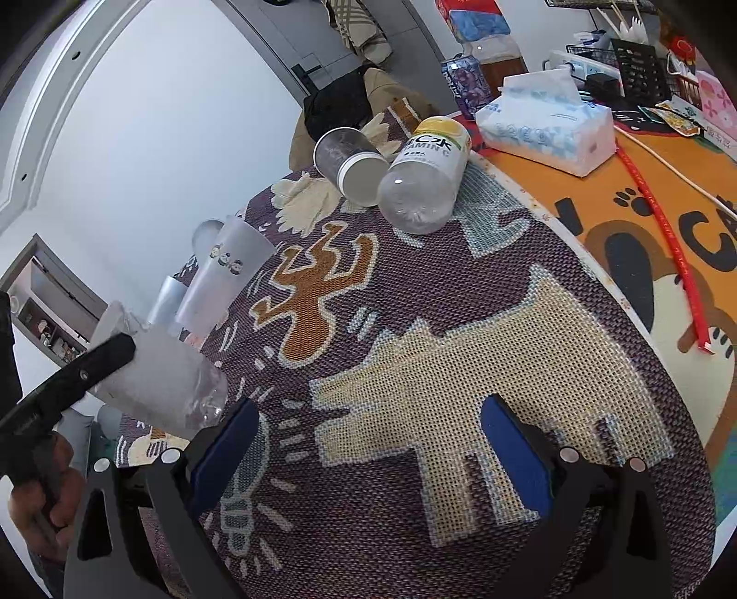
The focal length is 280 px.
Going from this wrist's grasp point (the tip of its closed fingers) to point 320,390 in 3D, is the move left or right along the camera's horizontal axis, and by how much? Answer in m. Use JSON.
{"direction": "left", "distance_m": 0.034}

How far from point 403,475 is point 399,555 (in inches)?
1.76

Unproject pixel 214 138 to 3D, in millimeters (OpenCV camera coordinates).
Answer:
(-954, -1104, 1311)

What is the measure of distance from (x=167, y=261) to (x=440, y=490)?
2496 millimetres

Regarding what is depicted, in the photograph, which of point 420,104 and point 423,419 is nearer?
point 423,419

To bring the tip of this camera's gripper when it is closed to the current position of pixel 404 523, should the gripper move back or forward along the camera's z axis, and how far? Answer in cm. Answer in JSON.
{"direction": "back", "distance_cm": 1.9}

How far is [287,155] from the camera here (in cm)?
149.5

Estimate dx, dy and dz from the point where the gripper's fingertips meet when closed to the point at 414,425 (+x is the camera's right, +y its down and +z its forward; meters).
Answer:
(0.023, 0.021, 0.011)

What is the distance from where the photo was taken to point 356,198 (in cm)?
29.2

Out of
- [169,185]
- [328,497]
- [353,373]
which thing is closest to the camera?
[328,497]

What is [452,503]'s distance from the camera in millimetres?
107

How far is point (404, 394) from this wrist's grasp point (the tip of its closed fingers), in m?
0.032

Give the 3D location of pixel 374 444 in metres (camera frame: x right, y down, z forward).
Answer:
(0.003, 0.071, 0.144)

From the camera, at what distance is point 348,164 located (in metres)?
0.265

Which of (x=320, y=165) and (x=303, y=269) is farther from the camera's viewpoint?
(x=320, y=165)

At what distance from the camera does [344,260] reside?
0.268 metres

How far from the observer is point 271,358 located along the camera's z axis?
237 millimetres

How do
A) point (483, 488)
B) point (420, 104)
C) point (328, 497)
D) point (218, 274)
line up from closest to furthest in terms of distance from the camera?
1. point (483, 488)
2. point (328, 497)
3. point (218, 274)
4. point (420, 104)

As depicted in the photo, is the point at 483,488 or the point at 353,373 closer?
the point at 483,488

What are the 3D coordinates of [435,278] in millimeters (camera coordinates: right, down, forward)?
(47, -26, 195)

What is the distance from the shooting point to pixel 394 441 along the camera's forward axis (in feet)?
0.466

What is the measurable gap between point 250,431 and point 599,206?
0.276 m

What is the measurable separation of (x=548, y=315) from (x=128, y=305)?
3.198 meters

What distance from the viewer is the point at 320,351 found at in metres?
0.212

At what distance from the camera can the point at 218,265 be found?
30.9cm

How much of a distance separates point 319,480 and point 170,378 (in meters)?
0.109

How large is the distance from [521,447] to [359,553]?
0.103 metres
